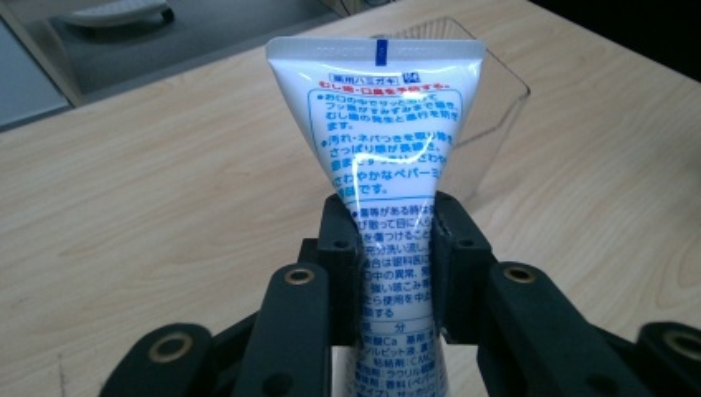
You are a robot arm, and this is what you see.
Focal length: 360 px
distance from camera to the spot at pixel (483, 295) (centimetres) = 7.8
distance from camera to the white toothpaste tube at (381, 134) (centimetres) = 9.5
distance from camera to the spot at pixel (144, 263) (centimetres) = 27.3
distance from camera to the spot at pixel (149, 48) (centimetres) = 157.1
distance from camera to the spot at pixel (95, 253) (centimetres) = 27.8
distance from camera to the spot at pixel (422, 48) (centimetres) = 10.4
